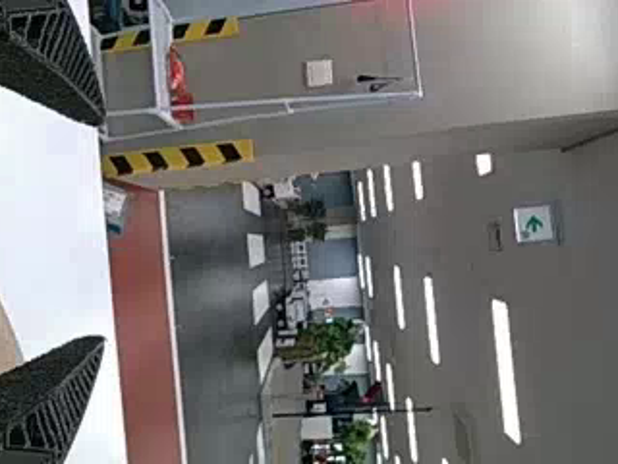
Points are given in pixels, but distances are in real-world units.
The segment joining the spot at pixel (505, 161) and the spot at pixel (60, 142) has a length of 3.74 m.
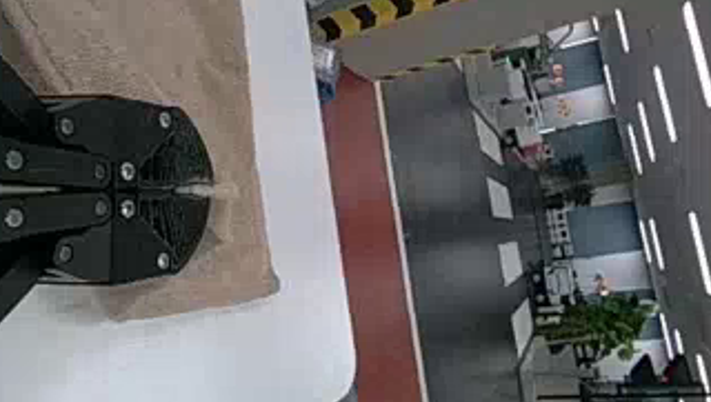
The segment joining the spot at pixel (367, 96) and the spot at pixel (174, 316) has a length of 2.95 m.
